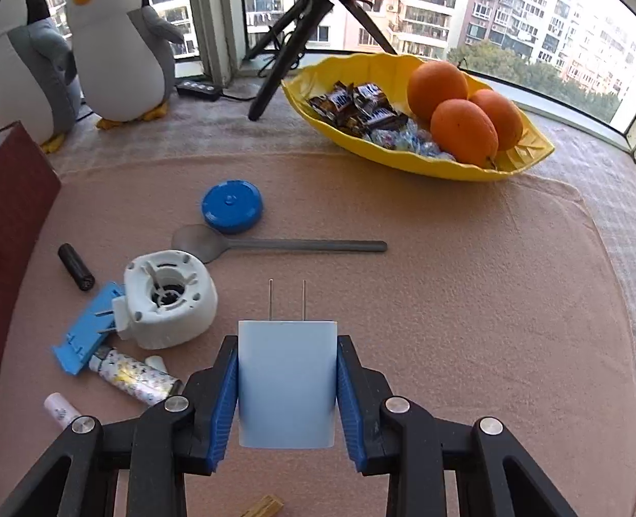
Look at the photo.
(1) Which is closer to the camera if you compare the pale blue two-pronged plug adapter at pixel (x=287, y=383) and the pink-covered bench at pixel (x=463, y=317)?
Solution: The pale blue two-pronged plug adapter
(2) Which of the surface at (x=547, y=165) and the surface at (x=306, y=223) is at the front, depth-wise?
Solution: The surface at (x=306, y=223)
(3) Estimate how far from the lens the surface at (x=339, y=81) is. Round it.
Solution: Approximately 33cm
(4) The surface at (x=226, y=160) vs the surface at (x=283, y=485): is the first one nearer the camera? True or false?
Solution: False
